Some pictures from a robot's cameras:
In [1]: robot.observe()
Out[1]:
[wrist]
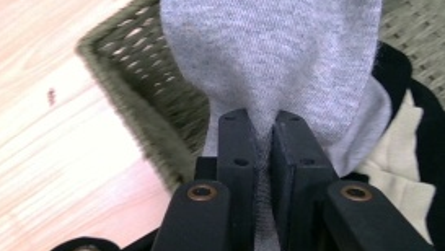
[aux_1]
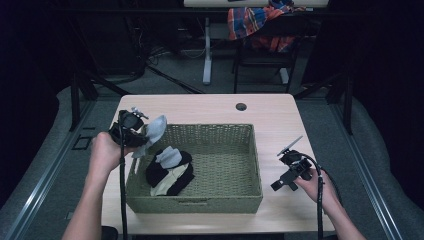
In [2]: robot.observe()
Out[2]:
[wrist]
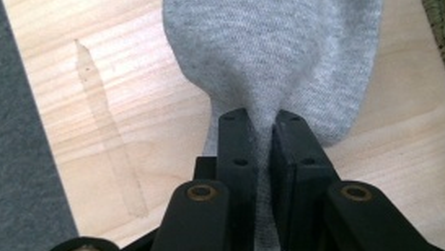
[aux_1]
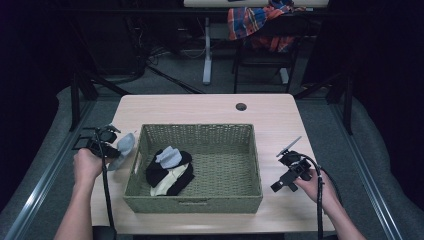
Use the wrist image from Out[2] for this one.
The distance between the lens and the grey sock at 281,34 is 105 millimeters.
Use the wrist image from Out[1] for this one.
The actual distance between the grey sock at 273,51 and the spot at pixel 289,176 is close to 41 millimeters.
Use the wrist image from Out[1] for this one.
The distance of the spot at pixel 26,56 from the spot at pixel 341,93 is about 299 millimeters.
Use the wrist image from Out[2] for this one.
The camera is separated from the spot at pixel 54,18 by 175 millimeters.
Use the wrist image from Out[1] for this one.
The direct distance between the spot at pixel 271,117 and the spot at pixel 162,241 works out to 62 millimeters.
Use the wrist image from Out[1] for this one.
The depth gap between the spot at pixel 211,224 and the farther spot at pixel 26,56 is 257 millimeters.
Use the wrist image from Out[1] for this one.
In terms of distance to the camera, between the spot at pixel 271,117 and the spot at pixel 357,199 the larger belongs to the spot at pixel 271,117.
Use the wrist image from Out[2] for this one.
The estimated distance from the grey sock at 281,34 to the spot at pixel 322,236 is 58 millimeters.
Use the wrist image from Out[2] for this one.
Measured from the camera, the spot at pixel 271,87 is 108 millimeters away.
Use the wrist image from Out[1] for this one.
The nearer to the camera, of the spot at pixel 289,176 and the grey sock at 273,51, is the spot at pixel 289,176.
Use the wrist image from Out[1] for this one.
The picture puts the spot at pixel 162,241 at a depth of 61 millimeters.
